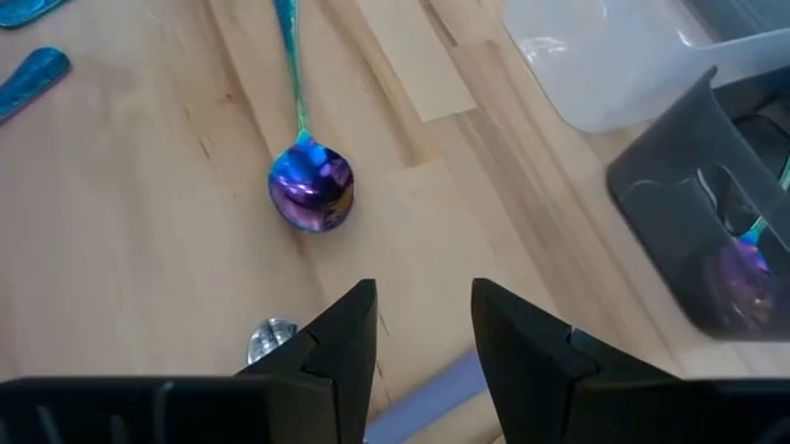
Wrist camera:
<question>Describe the move, relative to the hand, that would put the fingertips at the teal-blue patterned handle near 286,25. Round it.</question>
<answer>8 cm left, 9 cm up and 19 cm forward to get there.</answer>
<question>Describe the move, relative to the hand, that would put the fingertips at the iridescent purple-bowled spoon. Round it.</question>
<answer>5 cm left, 1 cm up and 9 cm forward to get there.</answer>
